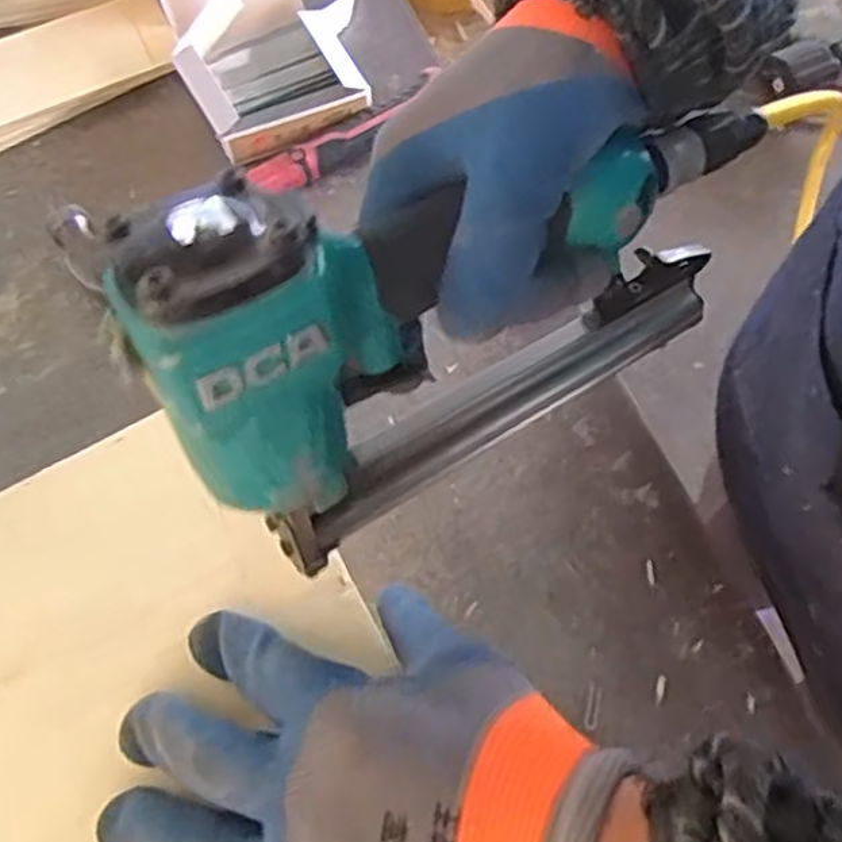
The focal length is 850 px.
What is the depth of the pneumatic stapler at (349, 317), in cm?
31.9
